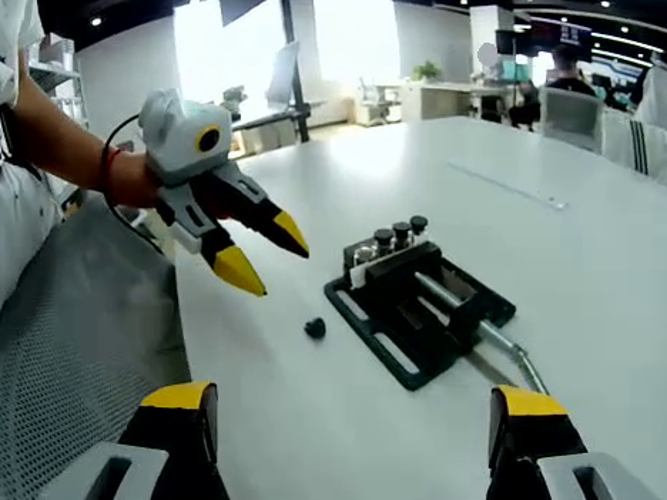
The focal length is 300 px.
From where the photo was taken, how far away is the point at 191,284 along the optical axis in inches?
14.18

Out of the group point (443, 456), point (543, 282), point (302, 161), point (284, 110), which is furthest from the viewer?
point (284, 110)

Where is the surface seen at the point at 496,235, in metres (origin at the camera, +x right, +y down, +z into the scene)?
(0.225, -0.019, 0.375)

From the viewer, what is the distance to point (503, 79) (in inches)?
122.30

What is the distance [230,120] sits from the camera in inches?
9.50

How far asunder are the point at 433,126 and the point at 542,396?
108.3 centimetres

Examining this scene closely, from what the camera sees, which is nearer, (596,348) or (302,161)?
(596,348)

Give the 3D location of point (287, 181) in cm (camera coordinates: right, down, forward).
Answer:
(-10.0, -14.6, 63.4)

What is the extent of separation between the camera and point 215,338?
28.1 centimetres

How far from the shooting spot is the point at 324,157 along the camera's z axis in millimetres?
756

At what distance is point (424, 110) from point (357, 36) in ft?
6.373

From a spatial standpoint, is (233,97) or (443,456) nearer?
(443,456)

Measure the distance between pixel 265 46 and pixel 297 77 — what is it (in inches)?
144.23

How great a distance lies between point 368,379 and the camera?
227 mm

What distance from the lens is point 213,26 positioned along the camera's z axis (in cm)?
316.5

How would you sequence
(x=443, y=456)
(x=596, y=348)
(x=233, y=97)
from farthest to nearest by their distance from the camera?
(x=233, y=97), (x=596, y=348), (x=443, y=456)

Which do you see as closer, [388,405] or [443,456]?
[443,456]

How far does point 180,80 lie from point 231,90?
129.7cm

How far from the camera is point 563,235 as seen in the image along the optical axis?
0.353 m

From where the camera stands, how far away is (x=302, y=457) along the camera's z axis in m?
0.175

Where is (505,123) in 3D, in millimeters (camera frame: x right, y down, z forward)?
(2350, -1750, 3422)

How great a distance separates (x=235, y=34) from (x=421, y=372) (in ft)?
15.419

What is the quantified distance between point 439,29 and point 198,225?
20.880 ft
